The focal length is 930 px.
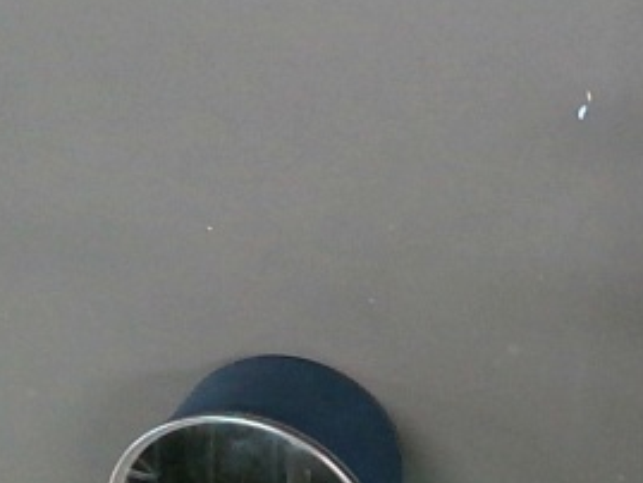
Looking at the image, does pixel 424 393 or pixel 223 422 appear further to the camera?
pixel 424 393

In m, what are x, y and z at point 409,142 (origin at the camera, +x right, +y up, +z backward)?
(0.052, 0.057, -0.532)

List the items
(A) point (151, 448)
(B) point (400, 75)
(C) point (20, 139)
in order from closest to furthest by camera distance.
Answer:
(B) point (400, 75) < (A) point (151, 448) < (C) point (20, 139)

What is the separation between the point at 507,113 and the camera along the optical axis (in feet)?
1.671

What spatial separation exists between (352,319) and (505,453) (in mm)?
133

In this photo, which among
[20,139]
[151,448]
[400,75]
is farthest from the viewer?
[20,139]

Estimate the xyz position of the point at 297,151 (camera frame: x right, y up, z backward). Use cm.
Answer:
(-1.2, 5.3, -55.5)

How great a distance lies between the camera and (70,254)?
2.060 ft

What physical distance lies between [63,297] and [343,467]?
235 mm

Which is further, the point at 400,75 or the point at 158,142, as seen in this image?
the point at 158,142

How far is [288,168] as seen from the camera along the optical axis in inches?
22.08

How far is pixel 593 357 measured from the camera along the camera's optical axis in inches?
21.51

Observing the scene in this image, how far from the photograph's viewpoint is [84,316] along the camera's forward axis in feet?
2.112

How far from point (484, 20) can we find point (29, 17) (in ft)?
0.886

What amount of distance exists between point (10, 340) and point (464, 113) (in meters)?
0.359

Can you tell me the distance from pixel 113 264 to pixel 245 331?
0.095m

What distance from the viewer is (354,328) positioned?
0.587 metres

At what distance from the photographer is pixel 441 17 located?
50.1 cm

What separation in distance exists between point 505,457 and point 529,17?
0.919 ft

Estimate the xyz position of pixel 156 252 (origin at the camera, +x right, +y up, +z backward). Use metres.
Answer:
(-0.103, -0.007, -0.609)

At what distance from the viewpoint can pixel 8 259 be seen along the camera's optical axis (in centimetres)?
64.4

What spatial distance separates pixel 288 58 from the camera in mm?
536

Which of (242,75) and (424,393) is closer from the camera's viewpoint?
(242,75)
